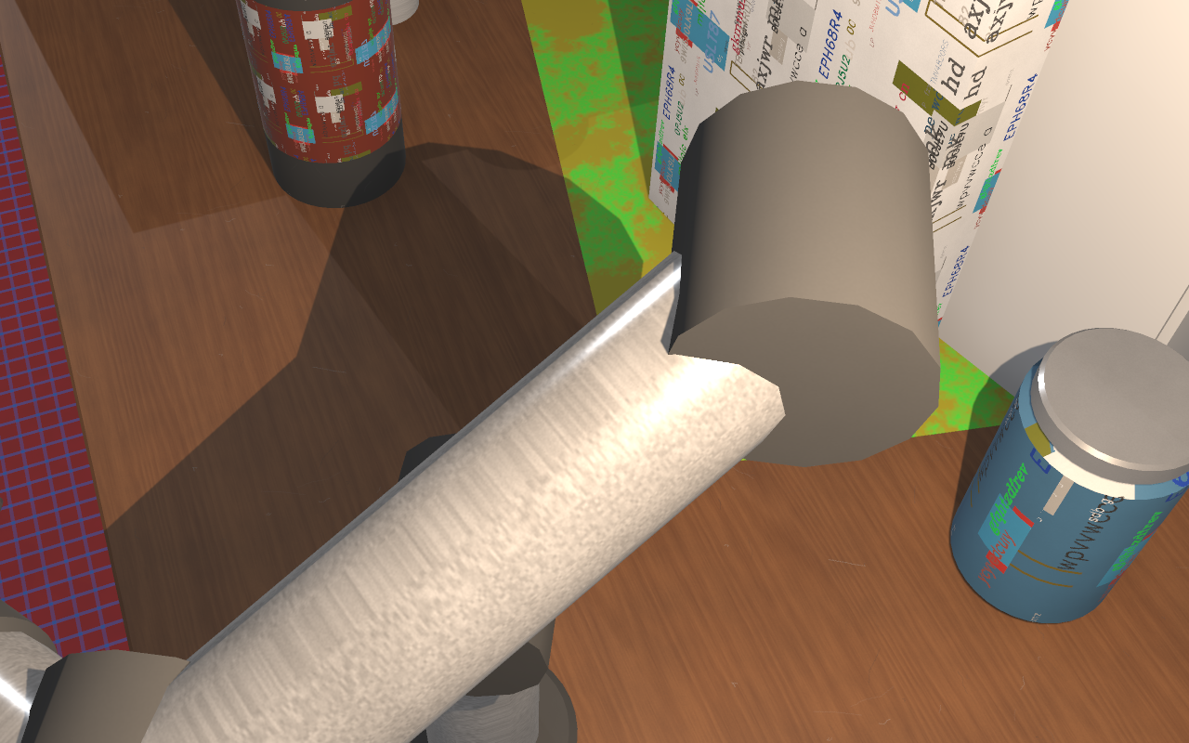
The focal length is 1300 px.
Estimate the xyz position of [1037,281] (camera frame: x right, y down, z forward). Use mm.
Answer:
(241, -49, 709)

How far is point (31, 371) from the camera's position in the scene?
6.155ft

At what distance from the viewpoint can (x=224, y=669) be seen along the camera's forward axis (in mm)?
306

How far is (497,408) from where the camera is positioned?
1.048 feet

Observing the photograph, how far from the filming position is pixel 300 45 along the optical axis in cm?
73.8

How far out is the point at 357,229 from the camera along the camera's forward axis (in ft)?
2.730

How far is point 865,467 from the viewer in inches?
29.06

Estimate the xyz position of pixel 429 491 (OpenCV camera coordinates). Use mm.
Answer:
(-39, 29, 310)

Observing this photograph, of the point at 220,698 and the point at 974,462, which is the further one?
the point at 974,462

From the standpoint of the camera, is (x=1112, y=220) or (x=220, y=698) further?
(x=1112, y=220)

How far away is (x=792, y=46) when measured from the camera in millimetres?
655

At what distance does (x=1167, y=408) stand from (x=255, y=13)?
517mm

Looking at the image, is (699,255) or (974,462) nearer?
(699,255)

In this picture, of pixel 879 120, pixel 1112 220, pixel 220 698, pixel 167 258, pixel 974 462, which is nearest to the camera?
pixel 220 698

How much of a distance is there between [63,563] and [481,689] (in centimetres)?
138.8

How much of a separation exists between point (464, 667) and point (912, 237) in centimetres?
14.7

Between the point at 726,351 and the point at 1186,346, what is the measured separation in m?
0.509

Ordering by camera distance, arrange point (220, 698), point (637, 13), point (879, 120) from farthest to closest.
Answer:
point (637, 13) → point (879, 120) → point (220, 698)

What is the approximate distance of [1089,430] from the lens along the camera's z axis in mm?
576

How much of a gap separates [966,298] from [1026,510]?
0.586 ft

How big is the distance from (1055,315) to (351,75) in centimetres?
42.3

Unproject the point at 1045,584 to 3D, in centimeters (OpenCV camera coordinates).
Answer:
(22.4, 10.6, 64.8)

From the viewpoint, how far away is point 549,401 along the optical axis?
310 mm
